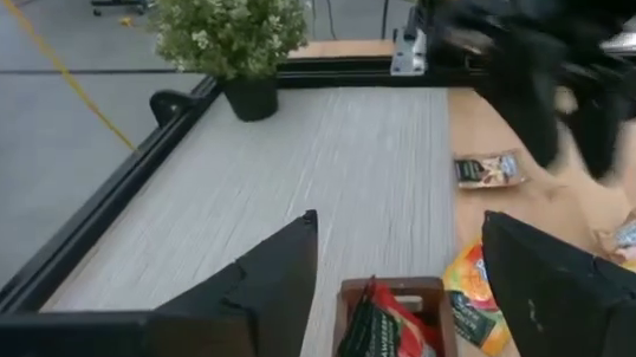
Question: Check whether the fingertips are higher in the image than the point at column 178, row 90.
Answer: no

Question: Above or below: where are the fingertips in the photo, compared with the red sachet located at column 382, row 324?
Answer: above

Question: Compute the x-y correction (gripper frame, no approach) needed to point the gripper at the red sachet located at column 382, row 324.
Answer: right: 2 millimeters, then down: 116 millimeters

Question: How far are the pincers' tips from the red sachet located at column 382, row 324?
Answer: 142 millimeters

